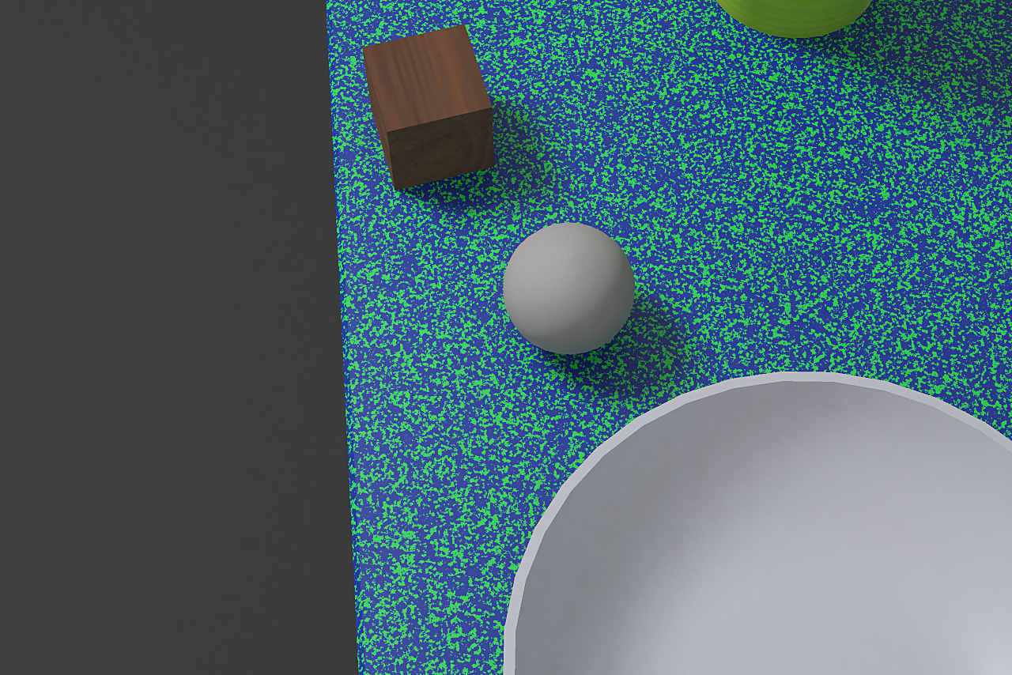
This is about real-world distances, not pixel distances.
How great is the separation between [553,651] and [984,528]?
0.13 meters

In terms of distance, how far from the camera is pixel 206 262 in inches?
51.45

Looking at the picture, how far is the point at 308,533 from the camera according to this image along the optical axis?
120.2cm

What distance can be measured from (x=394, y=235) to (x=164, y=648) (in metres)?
0.70

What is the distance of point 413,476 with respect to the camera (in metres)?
0.50

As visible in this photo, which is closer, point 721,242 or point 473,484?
point 473,484

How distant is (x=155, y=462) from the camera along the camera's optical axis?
1.23 m

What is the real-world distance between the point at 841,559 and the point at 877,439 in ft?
0.12

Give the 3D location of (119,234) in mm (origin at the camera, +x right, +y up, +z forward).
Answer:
(-305, 82, 1319)

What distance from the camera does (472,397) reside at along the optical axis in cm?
51.0

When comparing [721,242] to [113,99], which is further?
[113,99]

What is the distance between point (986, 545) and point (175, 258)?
0.94 m

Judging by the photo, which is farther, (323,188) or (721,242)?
(323,188)

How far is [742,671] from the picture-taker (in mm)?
466

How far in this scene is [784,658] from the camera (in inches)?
18.39

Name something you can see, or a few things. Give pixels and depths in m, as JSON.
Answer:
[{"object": "ball", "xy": [568, 288], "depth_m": 0.484}]

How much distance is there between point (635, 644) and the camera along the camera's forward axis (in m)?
0.47

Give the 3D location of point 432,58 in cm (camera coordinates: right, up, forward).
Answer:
(-2.3, 8.8, 52.8)
